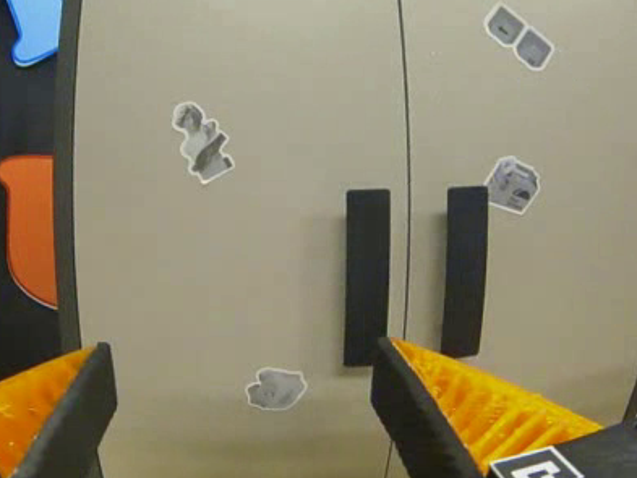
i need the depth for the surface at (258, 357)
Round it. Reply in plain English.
Along the camera's viewing axis, the surface at (258, 357) is 37 cm out.

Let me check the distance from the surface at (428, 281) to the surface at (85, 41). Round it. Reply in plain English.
The actual distance between the surface at (428, 281) and the surface at (85, 41) is close to 31 cm.

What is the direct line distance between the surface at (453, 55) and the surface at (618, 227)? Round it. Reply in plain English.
The estimated distance from the surface at (618, 227) to the surface at (453, 55) is 21 cm.

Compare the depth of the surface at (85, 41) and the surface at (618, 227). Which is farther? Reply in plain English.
Between the surface at (618, 227) and the surface at (85, 41), the one that lies farther from the camera is the surface at (618, 227).

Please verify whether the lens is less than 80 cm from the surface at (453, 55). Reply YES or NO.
YES.

